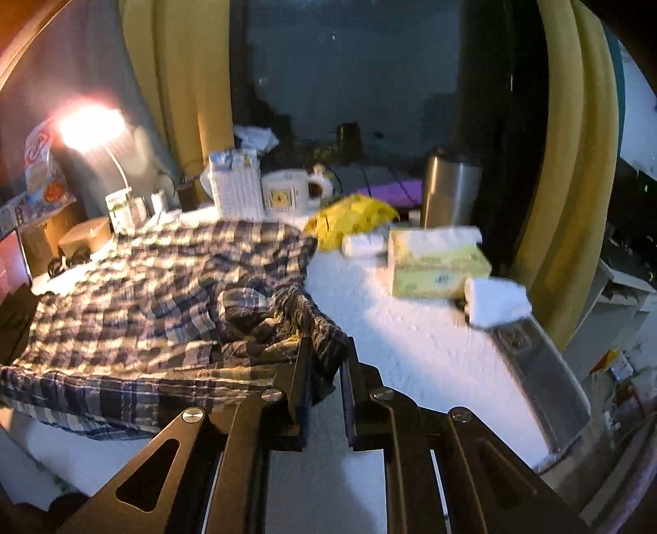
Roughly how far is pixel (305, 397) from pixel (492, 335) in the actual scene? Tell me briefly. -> Approximately 24.6 centimeters.
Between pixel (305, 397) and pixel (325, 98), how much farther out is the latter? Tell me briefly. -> Approximately 43.8 centimeters.
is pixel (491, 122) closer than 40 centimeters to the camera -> no
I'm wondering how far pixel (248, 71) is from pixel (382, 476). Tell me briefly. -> Straight line: 71.3 centimeters.
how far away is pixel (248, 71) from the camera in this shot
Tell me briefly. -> 41.3 centimeters, roughly.
